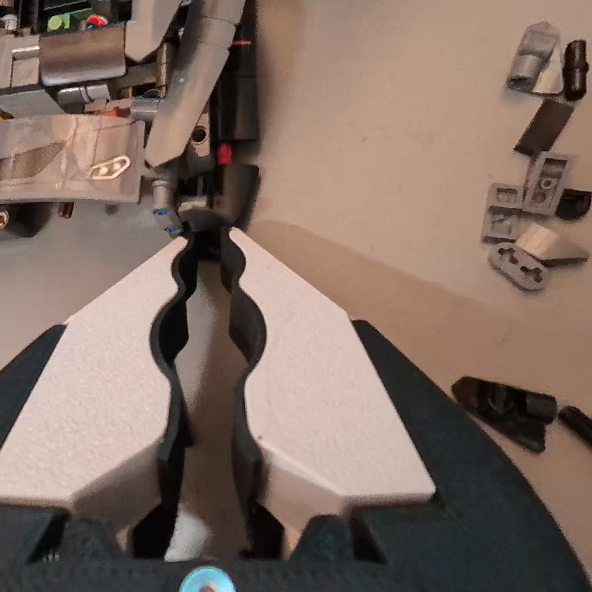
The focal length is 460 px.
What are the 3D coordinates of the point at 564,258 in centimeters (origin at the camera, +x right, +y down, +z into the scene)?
(6.8, -1.1, 13.7)

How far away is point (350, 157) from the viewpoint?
15.1 cm

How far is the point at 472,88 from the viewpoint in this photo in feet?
0.492

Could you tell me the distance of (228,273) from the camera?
122 millimetres

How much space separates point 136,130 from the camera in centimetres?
11.4

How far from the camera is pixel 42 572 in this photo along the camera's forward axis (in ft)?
0.156

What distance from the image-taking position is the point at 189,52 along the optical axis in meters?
0.117

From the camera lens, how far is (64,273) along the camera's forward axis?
15.5 centimetres

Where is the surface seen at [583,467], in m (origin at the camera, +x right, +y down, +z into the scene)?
(0.069, 0.042, 0.133)

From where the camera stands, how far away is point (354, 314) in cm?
14.4

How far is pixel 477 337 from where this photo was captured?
140mm

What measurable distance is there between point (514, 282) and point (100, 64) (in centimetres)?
12.5

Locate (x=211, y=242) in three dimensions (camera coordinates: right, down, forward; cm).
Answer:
(-2.9, -1.8, 14.3)
